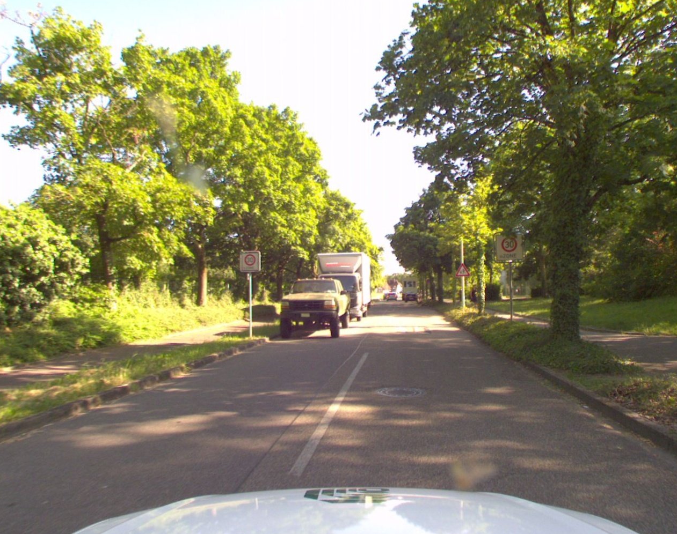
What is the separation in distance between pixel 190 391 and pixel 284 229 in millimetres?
17513

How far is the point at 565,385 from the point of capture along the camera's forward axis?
27.4 ft

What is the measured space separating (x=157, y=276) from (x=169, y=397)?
1552cm

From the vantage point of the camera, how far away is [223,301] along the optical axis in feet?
92.9

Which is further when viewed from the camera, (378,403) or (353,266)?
(353,266)

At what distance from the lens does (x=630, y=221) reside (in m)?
14.8

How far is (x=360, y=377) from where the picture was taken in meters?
9.08

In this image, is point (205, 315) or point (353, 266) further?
point (353, 266)

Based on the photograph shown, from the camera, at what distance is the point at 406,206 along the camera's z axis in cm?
4851

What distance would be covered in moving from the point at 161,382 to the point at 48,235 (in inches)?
263

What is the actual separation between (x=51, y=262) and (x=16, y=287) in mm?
1028

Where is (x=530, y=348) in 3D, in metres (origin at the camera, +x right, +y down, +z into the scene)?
(4.04, 1.71, 10.84)

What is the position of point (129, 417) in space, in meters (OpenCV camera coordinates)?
(-2.70, 1.93, 6.65)

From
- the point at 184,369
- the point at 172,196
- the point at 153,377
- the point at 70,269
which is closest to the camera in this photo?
the point at 153,377

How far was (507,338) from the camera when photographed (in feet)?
44.4

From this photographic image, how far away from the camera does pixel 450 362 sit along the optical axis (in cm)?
1124

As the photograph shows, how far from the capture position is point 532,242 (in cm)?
1347

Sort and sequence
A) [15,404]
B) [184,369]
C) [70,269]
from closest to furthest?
[15,404]
[184,369]
[70,269]

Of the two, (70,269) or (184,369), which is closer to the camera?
(184,369)

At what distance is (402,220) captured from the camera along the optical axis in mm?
48233

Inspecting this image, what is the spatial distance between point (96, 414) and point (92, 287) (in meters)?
10.8

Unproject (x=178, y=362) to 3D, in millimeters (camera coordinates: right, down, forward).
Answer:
(-3374, 1997, 10940)

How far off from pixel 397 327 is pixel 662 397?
15404 millimetres
